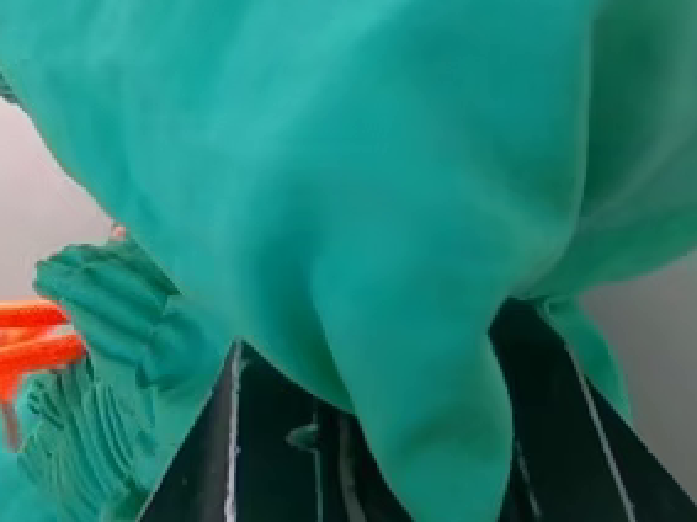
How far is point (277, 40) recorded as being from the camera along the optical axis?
0.063 metres

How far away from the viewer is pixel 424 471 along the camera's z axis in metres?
0.062

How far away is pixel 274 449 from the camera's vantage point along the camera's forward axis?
0.215 feet

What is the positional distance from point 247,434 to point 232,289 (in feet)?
0.033

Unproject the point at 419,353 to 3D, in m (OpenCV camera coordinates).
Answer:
(0.004, 0.006, 0.060)

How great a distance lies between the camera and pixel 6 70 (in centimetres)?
8.8

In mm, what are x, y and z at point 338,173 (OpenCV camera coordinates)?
(-1, -5, 59)

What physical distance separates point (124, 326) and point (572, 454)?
0.059 metres

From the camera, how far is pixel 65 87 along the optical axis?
0.261 ft

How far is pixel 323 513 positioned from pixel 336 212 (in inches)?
0.74

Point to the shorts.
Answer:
(442, 119)

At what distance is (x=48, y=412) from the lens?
139 millimetres

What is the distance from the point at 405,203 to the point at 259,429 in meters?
0.020

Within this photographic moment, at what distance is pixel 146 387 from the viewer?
0.109 metres

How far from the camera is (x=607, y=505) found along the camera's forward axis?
64mm
